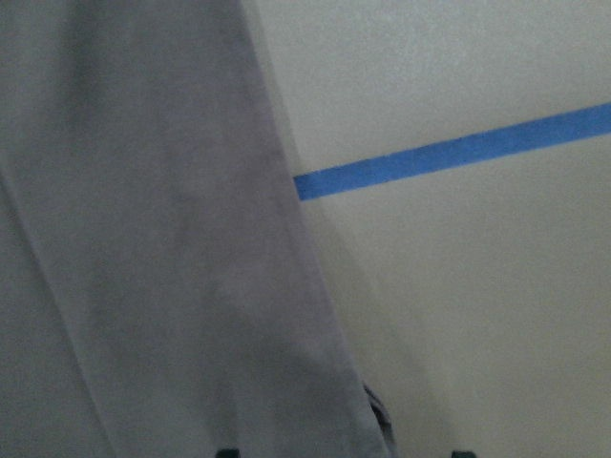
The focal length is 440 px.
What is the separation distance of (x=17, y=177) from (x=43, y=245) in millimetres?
32

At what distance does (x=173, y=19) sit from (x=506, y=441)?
8.02 inches

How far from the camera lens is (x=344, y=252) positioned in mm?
167

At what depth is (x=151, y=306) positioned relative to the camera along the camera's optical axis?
0.178 meters

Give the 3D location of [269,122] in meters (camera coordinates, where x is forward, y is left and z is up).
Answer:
(0.169, 0.014, 0.040)

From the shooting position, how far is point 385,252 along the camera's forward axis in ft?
0.539

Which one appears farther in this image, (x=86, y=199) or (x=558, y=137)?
(x=86, y=199)

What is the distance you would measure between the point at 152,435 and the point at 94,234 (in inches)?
3.36

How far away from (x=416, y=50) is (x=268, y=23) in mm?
57

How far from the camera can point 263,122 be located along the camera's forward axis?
0.554 feet

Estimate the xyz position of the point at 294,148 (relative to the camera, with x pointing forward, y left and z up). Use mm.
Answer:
(170, 5, 30)

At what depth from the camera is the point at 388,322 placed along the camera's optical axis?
16.5 cm

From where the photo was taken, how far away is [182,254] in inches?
6.86

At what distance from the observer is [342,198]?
0.547 ft

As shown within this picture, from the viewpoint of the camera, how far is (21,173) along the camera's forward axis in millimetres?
190

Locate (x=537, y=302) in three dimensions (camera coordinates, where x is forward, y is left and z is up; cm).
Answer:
(15.5, -8.1, -2.7)

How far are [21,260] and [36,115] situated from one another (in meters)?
0.063

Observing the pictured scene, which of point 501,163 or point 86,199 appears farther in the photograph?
point 86,199

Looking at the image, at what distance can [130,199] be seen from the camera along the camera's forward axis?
0.179 meters

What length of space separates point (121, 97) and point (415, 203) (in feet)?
0.409

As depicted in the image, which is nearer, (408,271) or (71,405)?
(408,271)
